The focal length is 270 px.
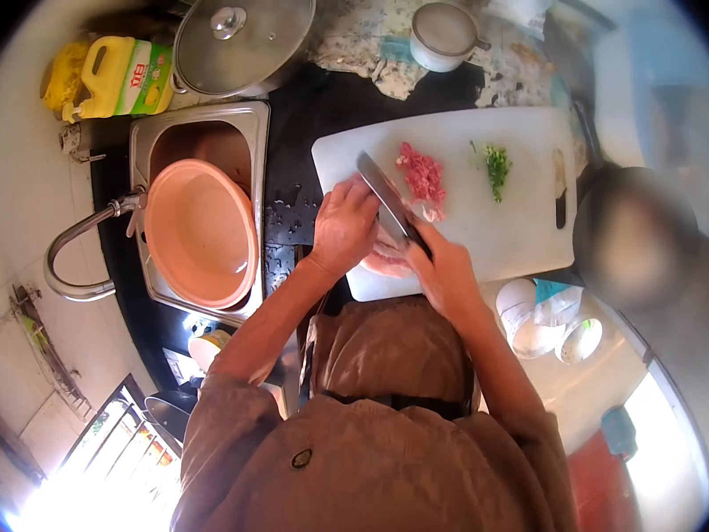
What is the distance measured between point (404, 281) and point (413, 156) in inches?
8.28

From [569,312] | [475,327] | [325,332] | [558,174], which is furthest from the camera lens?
[569,312]

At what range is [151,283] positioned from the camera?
1.928 ft

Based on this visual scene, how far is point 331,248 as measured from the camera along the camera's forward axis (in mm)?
366

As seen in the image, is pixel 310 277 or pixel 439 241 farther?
pixel 310 277

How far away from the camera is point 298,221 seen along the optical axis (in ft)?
1.524

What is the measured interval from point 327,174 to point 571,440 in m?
3.266

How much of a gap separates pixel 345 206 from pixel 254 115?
236mm

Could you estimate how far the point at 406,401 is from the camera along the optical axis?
1.126 ft

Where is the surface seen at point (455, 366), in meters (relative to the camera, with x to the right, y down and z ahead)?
(0.155, 0.154, 0.377)

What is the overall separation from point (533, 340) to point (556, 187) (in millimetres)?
1109

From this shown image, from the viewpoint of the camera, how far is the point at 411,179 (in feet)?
1.266

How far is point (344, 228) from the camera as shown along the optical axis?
0.356 metres

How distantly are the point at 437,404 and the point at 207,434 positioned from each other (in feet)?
1.018

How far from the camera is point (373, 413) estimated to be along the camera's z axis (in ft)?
0.848

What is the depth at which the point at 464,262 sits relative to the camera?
306 mm

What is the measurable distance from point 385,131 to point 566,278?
0.956 m

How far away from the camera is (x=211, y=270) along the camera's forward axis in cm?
68.9

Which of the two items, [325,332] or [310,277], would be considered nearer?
[310,277]

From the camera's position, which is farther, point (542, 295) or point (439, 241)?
point (542, 295)

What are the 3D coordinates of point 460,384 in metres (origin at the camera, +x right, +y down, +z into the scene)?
(0.162, 0.180, 0.364)

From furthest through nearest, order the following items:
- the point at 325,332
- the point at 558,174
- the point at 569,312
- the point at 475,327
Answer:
the point at 569,312 > the point at 325,332 > the point at 558,174 > the point at 475,327

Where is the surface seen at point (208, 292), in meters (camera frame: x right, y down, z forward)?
(-0.437, 0.076, 0.729)
